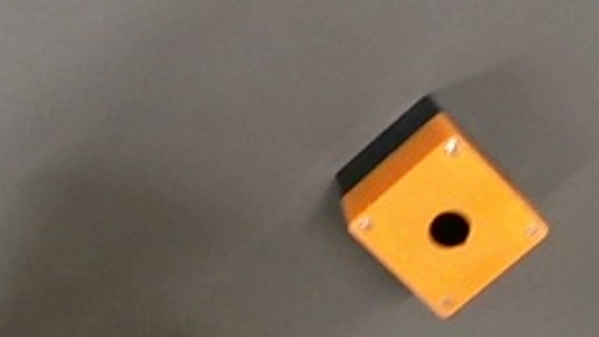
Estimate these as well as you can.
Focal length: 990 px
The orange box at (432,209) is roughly 3.8 inches across.
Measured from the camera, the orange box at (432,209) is 19.4 inches away.
